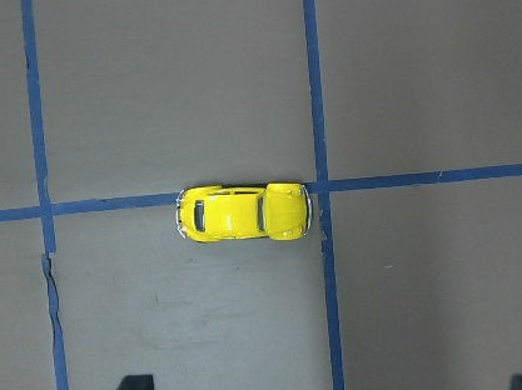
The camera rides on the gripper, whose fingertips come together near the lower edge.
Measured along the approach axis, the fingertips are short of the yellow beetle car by 30.1 centimetres.
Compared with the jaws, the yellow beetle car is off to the left.
